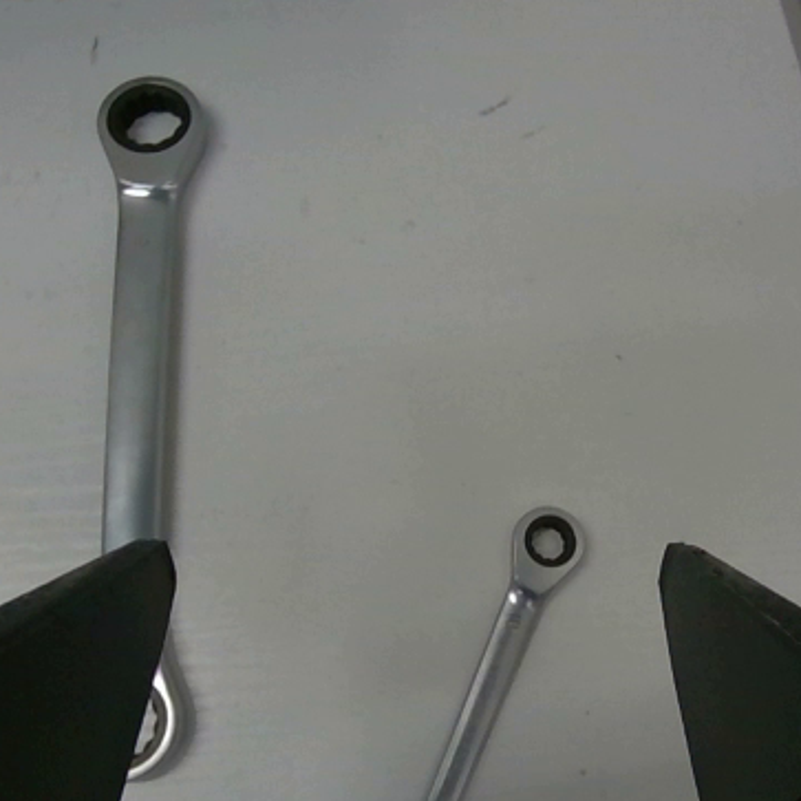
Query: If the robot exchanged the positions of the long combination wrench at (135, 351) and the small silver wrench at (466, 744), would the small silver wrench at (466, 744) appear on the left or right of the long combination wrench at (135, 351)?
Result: left
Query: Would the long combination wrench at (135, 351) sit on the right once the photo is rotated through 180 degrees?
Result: yes
